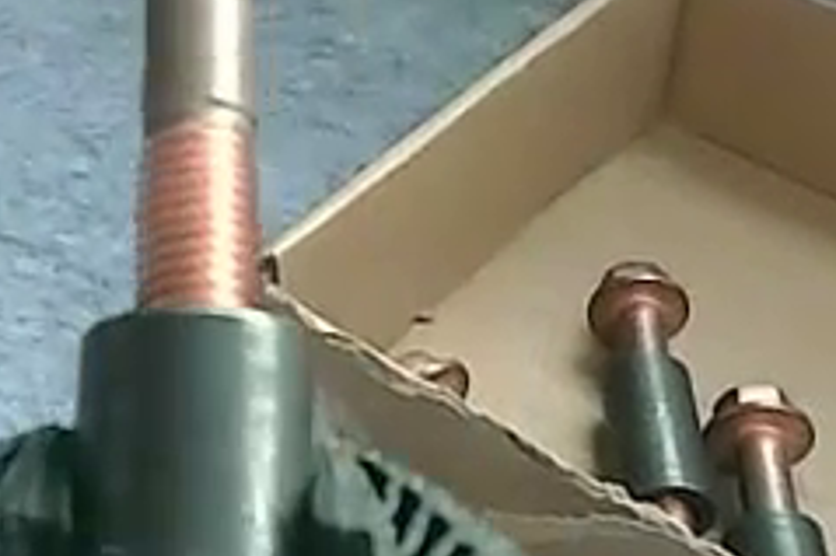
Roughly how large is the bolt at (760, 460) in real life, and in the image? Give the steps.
Actual span ≈ 2.4 cm
Opposite edges: (760, 386), (760, 508)
Span in pixels = 508 − 386 = 122 px
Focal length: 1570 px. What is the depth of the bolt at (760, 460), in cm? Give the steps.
Depth = focal length × actual span ÷ span in pixels = 1570 × 2.4 ÷ 122 = 30.9 cm
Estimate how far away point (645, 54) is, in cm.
37.9
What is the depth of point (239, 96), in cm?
12.9
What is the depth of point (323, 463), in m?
0.121
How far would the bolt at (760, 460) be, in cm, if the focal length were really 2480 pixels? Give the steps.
Depth = focal length × actual span ÷ span in pixels = 2480 × 2.4 ÷ 122 = 48.8 cm
